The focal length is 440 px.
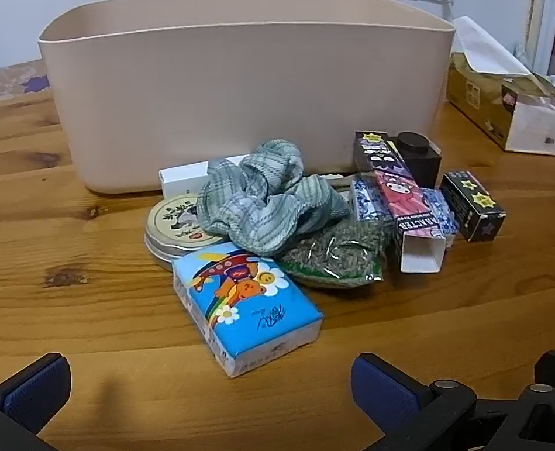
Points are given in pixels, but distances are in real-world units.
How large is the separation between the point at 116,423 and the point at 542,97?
0.429 m

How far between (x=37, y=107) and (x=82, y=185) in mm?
210

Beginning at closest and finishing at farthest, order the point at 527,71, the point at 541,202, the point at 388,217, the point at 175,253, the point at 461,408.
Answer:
the point at 461,408, the point at 175,253, the point at 388,217, the point at 541,202, the point at 527,71

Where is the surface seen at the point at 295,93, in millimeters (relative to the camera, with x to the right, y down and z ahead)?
(12, -78, 255)

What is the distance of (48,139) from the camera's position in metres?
0.364

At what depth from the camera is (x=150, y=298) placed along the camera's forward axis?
0.215 metres

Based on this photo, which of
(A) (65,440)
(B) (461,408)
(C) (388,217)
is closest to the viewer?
(B) (461,408)

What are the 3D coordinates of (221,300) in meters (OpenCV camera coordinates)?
(-0.024, 0.032, 0.188)

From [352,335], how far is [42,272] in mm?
172

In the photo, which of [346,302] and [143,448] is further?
[346,302]

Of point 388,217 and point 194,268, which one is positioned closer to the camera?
point 194,268

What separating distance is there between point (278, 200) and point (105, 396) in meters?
0.121

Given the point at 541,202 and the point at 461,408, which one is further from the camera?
the point at 541,202

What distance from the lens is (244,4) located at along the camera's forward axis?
393mm

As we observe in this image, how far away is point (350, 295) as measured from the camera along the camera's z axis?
0.225 meters

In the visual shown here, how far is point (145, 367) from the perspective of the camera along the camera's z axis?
18.2 cm

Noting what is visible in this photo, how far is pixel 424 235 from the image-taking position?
0.646ft

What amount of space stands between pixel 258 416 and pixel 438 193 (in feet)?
0.589

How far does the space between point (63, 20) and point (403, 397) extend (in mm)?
350

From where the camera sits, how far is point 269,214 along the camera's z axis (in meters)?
0.208

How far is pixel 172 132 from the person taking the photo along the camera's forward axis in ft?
0.830

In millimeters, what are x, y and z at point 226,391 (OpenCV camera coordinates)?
(-20, 69, 176)

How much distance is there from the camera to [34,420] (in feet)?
0.322
